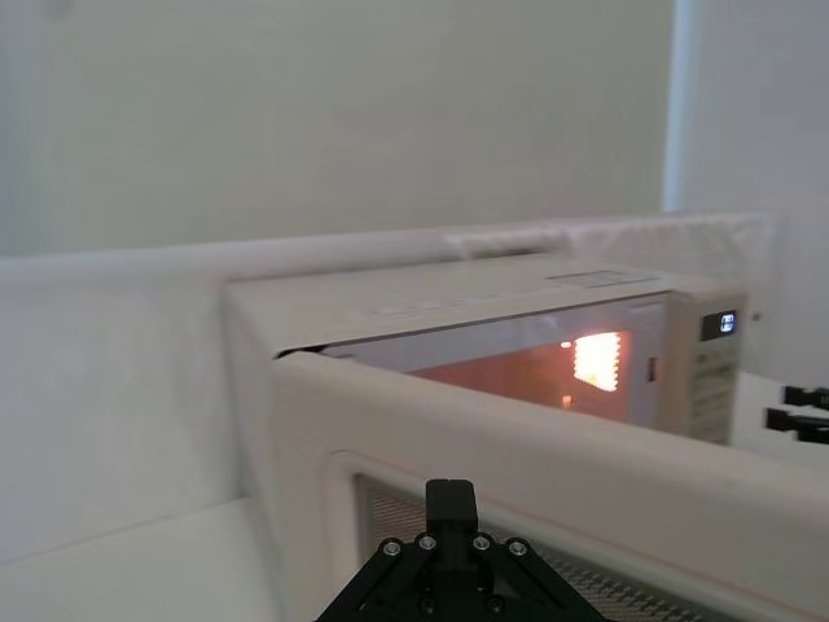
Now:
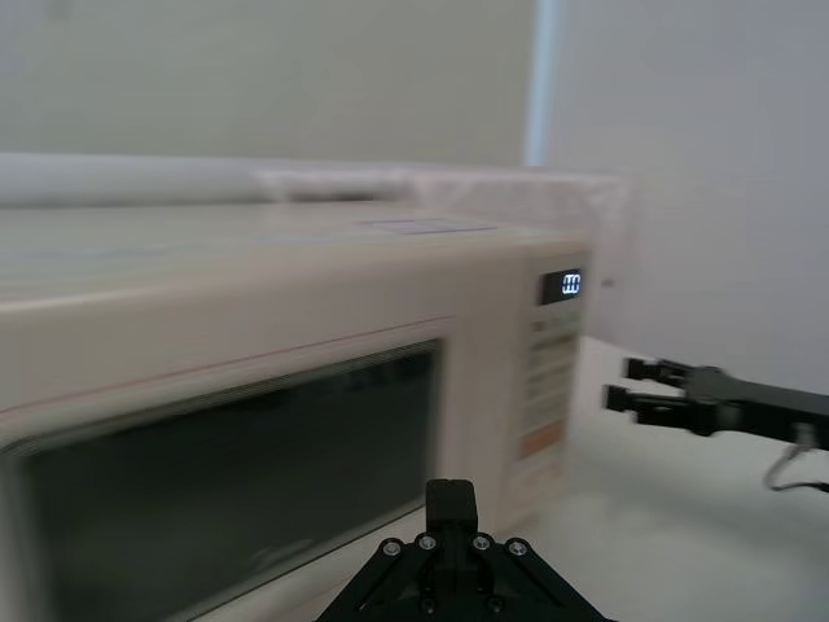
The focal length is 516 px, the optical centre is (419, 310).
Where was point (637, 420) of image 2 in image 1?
[800, 438]
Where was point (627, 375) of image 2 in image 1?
[785, 401]
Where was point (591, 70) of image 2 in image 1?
[728, 115]
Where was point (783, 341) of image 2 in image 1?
out of view
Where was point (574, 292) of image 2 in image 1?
[730, 329]
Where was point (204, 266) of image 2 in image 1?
[475, 319]
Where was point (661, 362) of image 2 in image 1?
[818, 390]
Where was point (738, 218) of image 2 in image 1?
out of view
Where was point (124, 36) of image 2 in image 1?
[349, 143]
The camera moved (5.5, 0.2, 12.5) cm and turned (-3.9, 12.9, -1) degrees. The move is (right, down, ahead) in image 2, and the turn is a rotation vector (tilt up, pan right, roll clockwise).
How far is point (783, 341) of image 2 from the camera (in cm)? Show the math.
Match in image 1: out of view, so can't triangulate
Depth ≈ 80.7 cm
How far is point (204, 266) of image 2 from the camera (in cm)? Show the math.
Match in image 1: (475, 319)
Lens distortion: small
Corrected for the turn = (475, 319) rotated by (3.9, -12.9, 1) degrees = (358, 284)
Shift in x = 358 - 204 = 154 px
Pixels from centre = 358 - 419 = -61 px
Depth = (focal length · move right - pixels from centre · move ahead) / shift = (516 · 5.5 - (-61) · 12.5) / 154 = (2838 - (-762.5)) / 154 = 3600.5 / 154 = 23.4 cm
